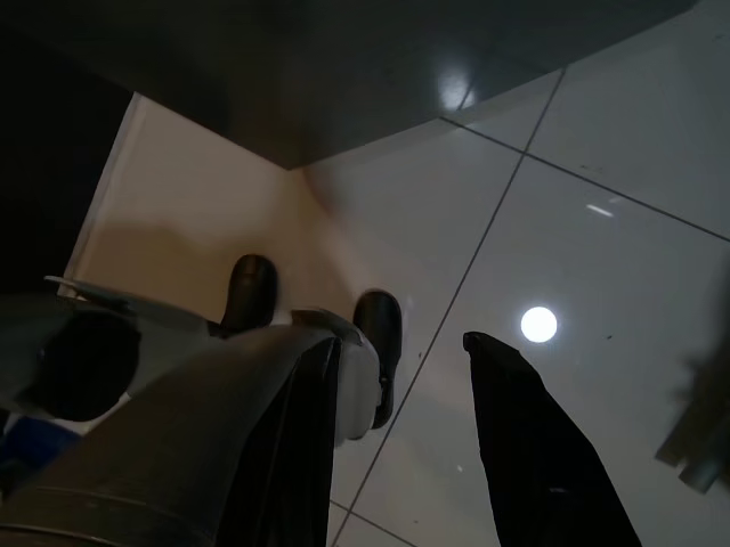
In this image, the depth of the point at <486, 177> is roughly 61 cm.
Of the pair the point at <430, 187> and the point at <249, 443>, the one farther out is the point at <430, 187>.
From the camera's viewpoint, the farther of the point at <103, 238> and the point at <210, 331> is the point at <103, 238>.
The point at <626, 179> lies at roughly 59 cm from the camera.
